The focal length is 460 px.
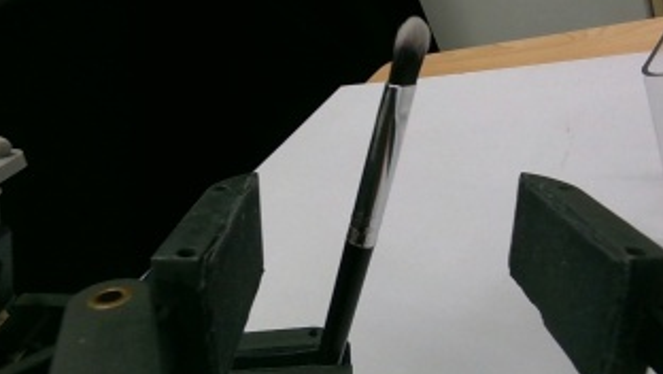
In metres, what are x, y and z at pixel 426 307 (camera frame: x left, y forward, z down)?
(-0.057, 0.277, 0.072)

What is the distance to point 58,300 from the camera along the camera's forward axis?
0.526 ft

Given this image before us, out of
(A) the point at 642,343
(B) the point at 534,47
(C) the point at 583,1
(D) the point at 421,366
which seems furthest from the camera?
(C) the point at 583,1

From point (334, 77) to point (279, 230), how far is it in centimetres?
124.6

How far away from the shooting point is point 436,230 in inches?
12.76

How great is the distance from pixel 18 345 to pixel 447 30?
1760mm

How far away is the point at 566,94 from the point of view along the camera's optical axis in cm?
36.4

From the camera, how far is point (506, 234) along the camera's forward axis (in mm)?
287

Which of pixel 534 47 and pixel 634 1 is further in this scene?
pixel 634 1

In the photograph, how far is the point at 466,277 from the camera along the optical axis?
279 mm

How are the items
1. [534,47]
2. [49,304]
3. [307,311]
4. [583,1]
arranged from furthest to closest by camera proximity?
[583,1], [534,47], [307,311], [49,304]

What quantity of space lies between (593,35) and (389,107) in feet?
1.48

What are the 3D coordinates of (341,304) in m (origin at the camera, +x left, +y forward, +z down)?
(-0.003, 0.124, 0.032)

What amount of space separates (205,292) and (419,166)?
34.1cm

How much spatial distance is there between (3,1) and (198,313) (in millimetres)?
1208

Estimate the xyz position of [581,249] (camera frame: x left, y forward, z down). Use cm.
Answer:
(-4.4, 7.9, 1.1)

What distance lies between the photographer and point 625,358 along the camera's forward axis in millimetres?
73

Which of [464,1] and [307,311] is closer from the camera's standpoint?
[307,311]

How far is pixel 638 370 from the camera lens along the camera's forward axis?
74 millimetres

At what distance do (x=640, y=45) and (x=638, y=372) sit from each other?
0.42 metres

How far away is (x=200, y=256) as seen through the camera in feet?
0.23

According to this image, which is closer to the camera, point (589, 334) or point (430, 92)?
point (589, 334)

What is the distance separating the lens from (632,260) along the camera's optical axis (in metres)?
0.07
